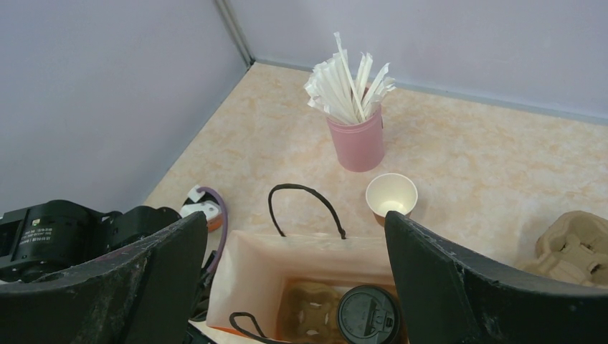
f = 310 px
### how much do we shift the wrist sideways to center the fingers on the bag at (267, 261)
left by 0.05 meters

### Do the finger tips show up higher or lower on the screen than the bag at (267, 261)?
higher

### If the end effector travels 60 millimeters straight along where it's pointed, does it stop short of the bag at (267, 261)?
yep

